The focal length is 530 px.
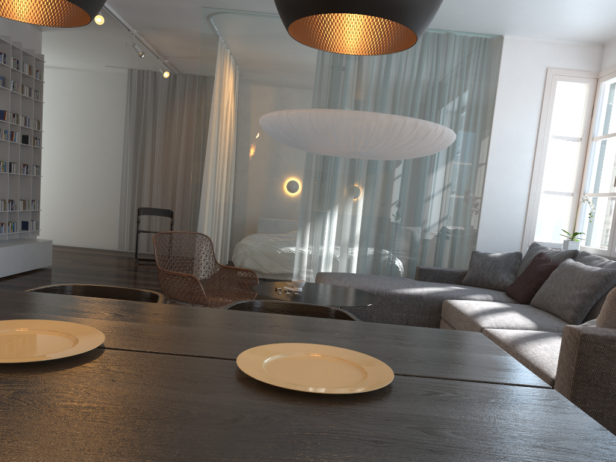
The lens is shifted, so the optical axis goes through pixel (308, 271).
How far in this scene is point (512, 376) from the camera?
4.30 ft

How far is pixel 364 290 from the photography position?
4.22m

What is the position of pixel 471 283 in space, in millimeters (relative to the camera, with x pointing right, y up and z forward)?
(1478, -108, 4796)

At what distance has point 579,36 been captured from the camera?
4883mm

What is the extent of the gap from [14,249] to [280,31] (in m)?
3.52

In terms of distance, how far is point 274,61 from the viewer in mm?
5078

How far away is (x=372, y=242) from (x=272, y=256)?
3.30 ft

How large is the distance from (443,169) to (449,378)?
4253 mm

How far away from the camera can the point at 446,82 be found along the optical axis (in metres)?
5.10

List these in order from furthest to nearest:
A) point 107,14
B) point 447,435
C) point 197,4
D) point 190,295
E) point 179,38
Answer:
point 179,38
point 107,14
point 197,4
point 190,295
point 447,435

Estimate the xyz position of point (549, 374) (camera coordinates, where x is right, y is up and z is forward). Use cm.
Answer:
(107, -46, 236)

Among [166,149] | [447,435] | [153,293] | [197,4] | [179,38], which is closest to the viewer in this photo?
[447,435]

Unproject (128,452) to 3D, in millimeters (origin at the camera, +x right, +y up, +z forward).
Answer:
(-259, -261, 767)

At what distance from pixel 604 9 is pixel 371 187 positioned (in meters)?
2.37

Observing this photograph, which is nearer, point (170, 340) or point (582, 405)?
point (170, 340)

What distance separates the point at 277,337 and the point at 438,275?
372 centimetres

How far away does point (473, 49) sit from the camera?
5.05m

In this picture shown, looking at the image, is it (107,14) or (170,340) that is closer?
(170,340)

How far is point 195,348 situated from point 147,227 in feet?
24.0

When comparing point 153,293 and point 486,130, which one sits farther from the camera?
point 486,130

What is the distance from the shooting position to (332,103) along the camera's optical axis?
5125 mm

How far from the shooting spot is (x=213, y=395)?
101cm

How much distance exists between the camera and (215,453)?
2.58 ft
